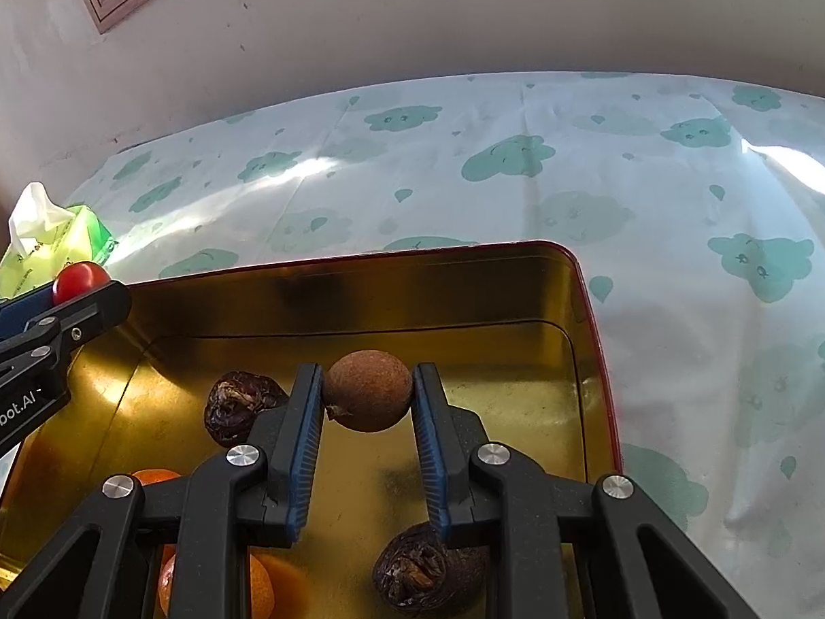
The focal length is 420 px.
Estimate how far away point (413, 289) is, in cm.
16.4
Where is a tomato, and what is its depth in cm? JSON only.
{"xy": [81, 277], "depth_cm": 15.6}
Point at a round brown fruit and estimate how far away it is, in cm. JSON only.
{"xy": [368, 388], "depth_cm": 10.8}
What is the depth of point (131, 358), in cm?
21.9
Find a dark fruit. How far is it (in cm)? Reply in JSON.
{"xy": [239, 396], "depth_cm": 15.7}
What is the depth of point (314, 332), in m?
0.20
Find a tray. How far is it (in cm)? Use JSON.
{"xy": [504, 320], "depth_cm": 16.5}
